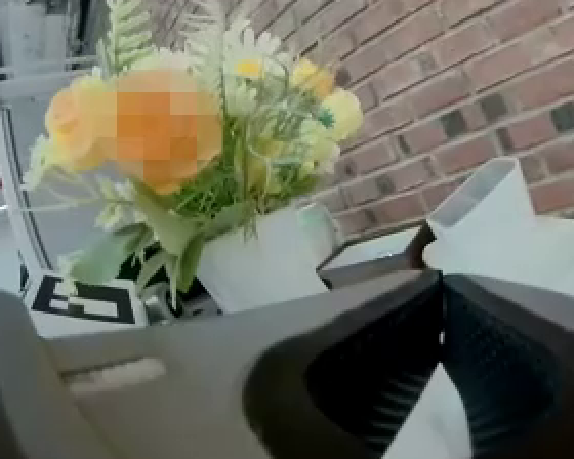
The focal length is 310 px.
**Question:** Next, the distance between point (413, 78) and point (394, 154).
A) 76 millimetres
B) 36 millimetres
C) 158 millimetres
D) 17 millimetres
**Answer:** C

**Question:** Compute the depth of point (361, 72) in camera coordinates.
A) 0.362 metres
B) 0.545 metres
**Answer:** B

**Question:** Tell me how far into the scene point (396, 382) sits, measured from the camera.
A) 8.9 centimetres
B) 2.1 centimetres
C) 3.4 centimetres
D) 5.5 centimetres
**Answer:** A

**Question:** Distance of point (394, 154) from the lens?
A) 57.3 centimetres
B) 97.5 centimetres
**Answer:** A

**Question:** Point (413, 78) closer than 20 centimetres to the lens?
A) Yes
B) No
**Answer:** B

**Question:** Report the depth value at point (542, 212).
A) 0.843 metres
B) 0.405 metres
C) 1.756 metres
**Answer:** B

